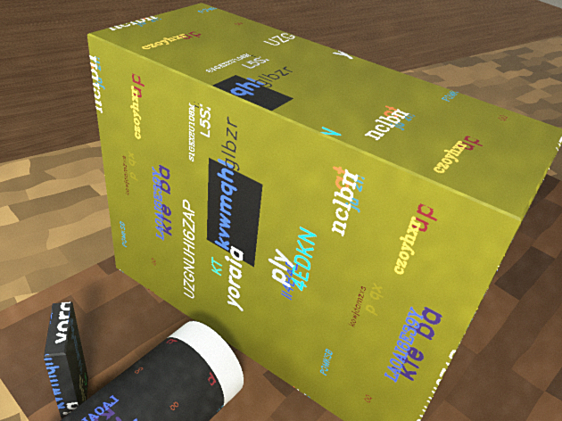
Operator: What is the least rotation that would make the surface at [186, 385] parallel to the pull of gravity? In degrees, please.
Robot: 58
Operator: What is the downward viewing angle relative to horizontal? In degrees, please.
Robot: 38
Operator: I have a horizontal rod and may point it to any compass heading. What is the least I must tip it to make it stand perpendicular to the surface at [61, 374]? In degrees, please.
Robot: 0
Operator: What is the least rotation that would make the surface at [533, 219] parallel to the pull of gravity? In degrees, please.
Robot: 90
